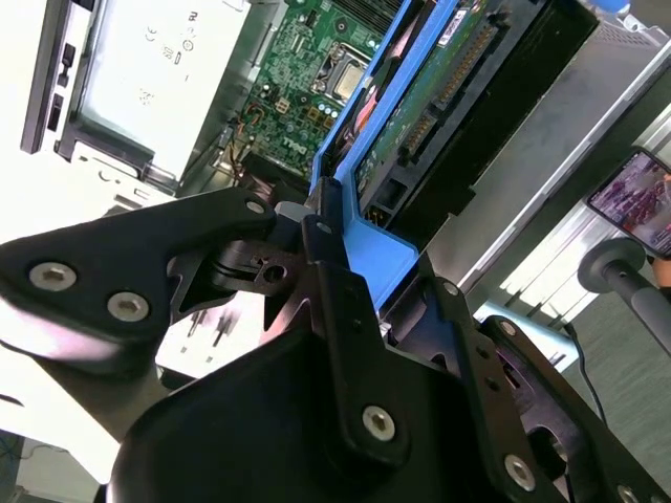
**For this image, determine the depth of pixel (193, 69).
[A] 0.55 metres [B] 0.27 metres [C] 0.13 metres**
B

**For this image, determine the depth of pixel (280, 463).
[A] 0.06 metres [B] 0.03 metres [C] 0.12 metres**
A

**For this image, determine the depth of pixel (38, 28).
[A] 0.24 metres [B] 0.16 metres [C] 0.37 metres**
A

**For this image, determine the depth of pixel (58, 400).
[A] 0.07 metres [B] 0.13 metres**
A

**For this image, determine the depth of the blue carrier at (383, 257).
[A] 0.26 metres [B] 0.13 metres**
B

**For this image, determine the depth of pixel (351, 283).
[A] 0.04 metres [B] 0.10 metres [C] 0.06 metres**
B

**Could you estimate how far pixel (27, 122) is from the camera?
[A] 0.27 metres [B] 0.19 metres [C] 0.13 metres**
A

